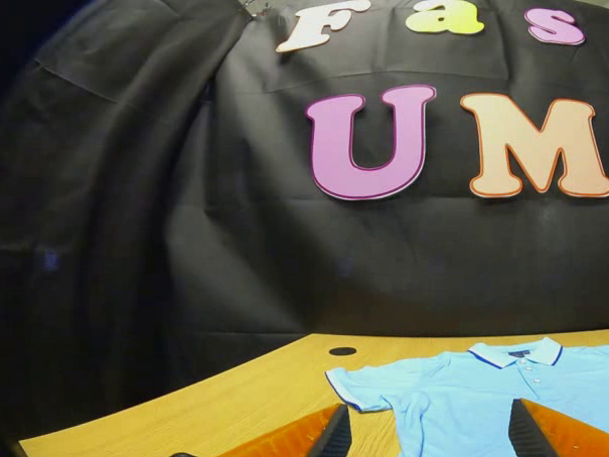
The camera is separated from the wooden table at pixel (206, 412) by 315 millimetres.
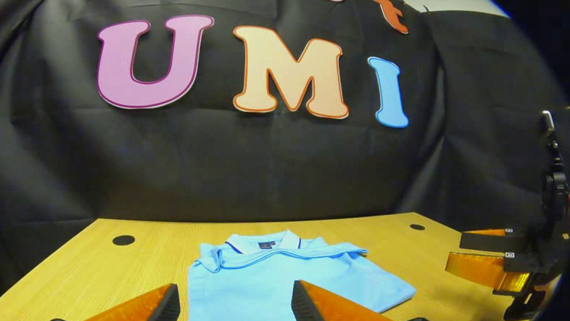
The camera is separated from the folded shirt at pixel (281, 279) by 332 millimetres.
